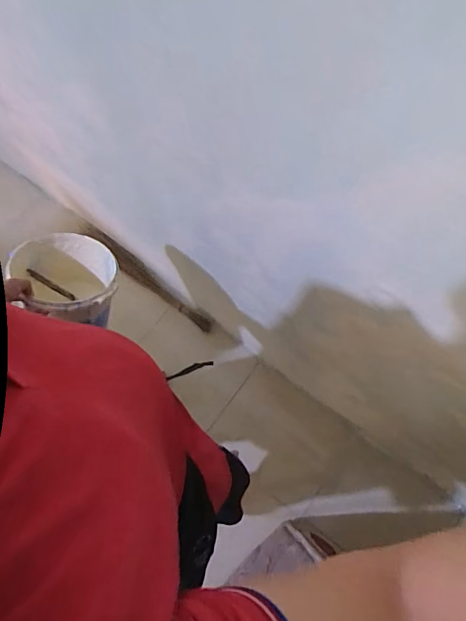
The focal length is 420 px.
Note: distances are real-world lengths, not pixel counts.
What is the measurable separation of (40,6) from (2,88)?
450 mm

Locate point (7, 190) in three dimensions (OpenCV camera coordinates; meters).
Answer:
(-0.948, -0.505, 1.767)

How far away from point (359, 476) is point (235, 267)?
4.180 ft

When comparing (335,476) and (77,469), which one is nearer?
(77,469)

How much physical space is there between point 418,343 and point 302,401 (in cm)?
136.9

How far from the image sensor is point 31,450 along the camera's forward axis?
9.99 inches

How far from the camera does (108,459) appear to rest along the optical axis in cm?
30.3

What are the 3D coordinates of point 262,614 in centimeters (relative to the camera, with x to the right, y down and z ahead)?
(1.8, 18.7, 25.9)

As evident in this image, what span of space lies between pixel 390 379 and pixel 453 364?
0.20 metres

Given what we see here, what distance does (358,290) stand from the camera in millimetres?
681

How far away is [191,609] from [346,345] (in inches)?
27.41

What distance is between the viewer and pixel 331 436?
1.97 m

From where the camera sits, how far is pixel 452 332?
60.4cm

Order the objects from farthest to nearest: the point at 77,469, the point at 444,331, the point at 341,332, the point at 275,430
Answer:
the point at 275,430 → the point at 341,332 → the point at 444,331 → the point at 77,469

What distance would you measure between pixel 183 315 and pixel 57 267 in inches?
24.41

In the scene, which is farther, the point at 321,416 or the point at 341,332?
the point at 321,416

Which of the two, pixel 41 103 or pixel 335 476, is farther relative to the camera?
pixel 335 476

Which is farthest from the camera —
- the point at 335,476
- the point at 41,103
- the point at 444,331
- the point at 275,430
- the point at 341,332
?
the point at 275,430

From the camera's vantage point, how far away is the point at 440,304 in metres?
0.57

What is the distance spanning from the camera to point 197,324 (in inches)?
59.55

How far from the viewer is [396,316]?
67.1 centimetres

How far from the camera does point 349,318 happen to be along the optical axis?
78.8 centimetres

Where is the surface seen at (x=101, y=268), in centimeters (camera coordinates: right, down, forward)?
(-29.4, -9.3, 93.7)
